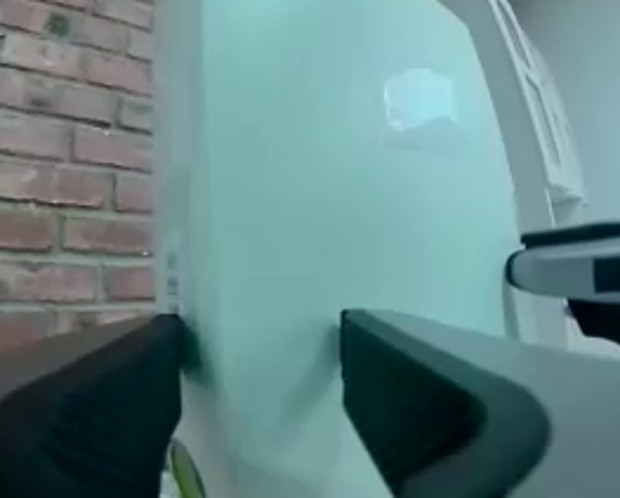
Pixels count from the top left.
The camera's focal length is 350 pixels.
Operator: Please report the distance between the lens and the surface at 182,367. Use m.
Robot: I'd estimate 0.105 m.
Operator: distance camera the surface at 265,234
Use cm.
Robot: That's 10.1 cm.
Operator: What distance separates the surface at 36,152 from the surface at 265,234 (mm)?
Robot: Estimated: 410 mm.
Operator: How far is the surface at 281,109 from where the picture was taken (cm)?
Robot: I'd say 10.1 cm.
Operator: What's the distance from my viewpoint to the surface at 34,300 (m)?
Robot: Close to 0.349 m.
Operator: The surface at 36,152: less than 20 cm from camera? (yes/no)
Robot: No.
